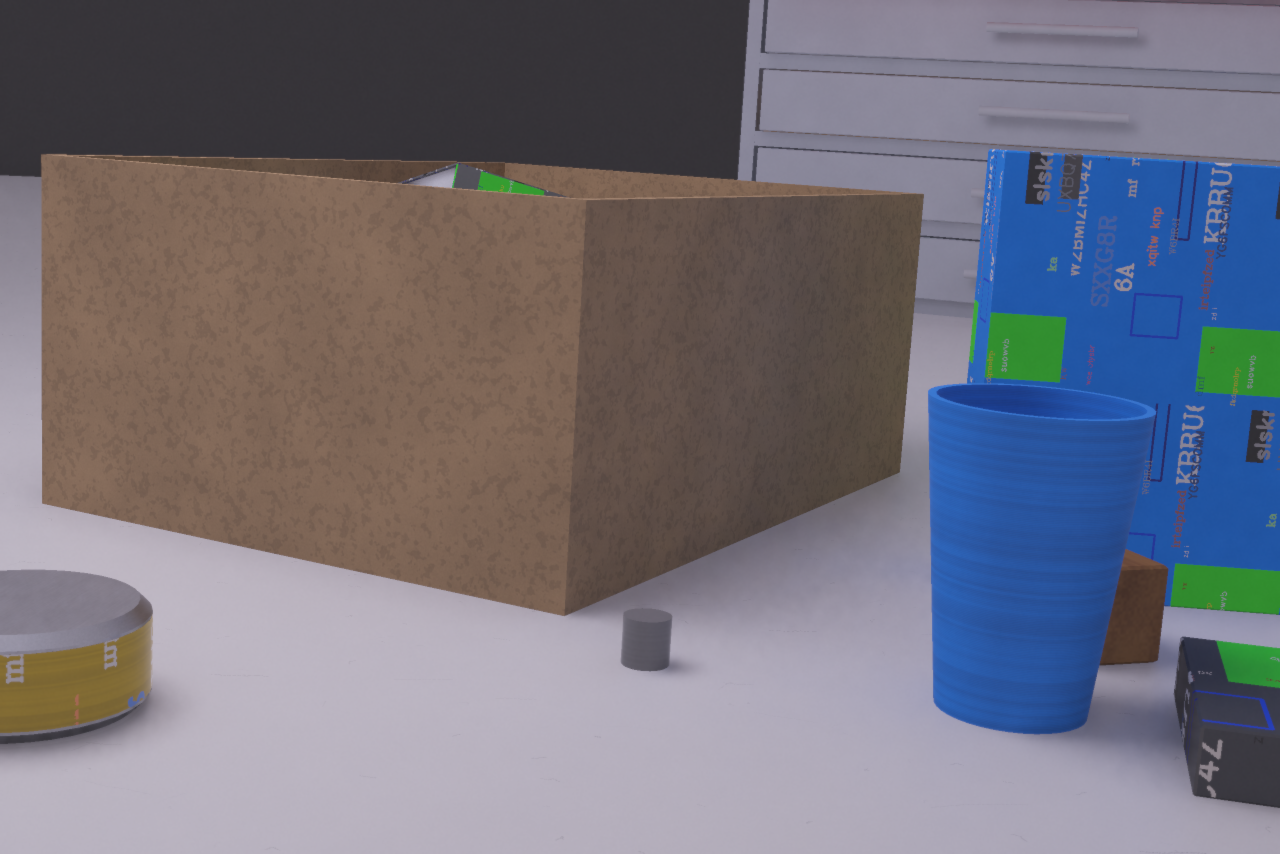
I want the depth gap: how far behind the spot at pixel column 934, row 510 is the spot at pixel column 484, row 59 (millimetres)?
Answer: 3795 mm
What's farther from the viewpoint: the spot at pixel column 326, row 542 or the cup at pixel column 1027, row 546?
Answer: the spot at pixel column 326, row 542
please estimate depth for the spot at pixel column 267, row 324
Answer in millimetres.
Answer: 758 mm
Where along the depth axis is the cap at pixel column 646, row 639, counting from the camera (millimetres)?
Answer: 635 mm
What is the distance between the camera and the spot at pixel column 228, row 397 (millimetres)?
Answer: 775 mm
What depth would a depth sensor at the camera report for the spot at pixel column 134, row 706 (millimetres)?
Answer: 556 mm
